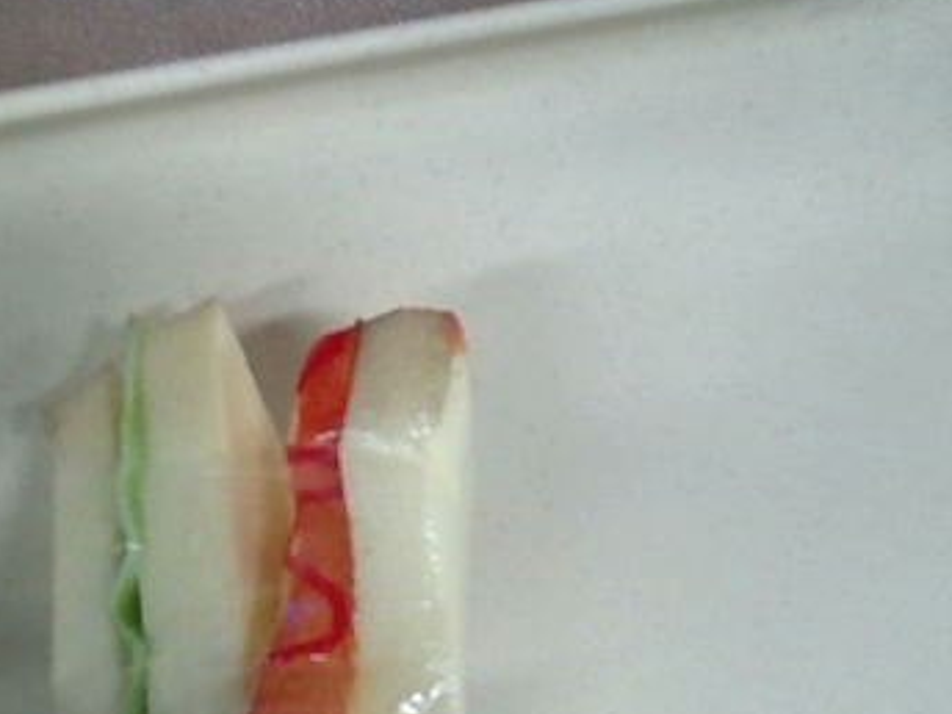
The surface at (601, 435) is 0.0 cm above the table.
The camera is 14.6 cm above the table.
